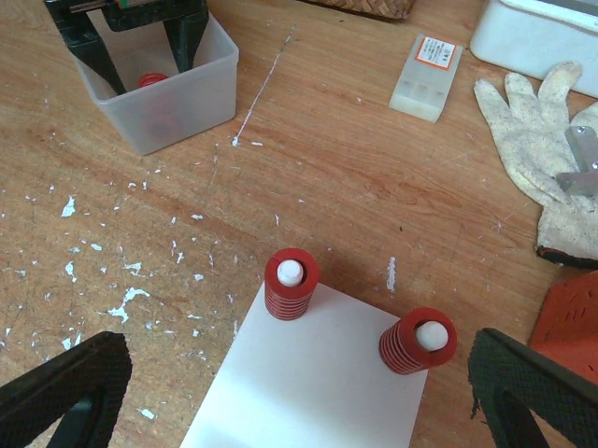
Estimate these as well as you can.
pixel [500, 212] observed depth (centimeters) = 30
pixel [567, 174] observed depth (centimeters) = 31
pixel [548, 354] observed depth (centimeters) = 24
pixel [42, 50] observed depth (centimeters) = 36
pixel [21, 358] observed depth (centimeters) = 23
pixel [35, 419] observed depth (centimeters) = 6
